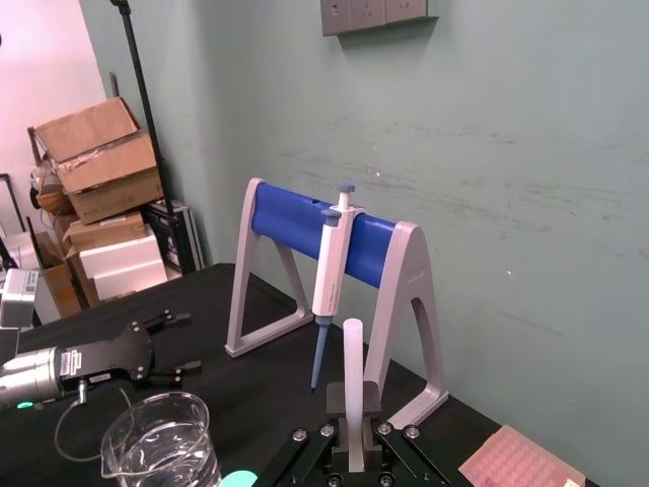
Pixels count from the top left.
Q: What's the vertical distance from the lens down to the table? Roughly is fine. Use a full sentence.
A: The lens's height over the table is 41cm.
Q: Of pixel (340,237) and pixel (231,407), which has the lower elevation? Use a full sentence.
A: Of pixel (340,237) and pixel (231,407), pixel (231,407) is lower.
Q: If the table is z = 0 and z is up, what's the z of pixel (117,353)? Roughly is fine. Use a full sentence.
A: Relative to the table, the height of pixel (117,353) is 12cm.
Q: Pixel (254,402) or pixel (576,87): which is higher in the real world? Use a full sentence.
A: The one that's higher is pixel (576,87).
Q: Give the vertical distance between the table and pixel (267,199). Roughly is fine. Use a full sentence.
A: Measured up from the table, pixel (267,199) is at 25cm.
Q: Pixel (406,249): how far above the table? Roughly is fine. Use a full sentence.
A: Relative to the table, the height of pixel (406,249) is 25cm.
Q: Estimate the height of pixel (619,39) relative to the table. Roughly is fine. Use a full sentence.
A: Measured up from the table, pixel (619,39) is at 43cm.
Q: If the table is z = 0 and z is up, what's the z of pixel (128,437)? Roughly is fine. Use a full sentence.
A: Relative to the table, the height of pixel (128,437) is 9cm.
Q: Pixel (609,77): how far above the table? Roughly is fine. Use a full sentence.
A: Relative to the table, the height of pixel (609,77) is 38cm.
